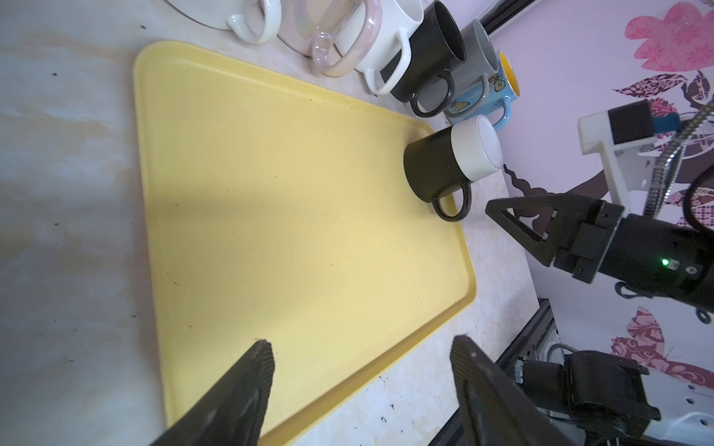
Question: Which would a lidar pulse from the camera bounce back from sooner: the black mug at x=435, y=41 or the white mug at x=221, y=14?
Answer: the white mug

Question: To blur out the white mug at x=221, y=14 for privacy, which half of the image can stay sharp, right or left?
Answer: right

Question: To bring the black mug at x=435, y=41 horizontally closer to the white mug at x=221, y=14, is moving it leftward in the image the wrong way?
Answer: no

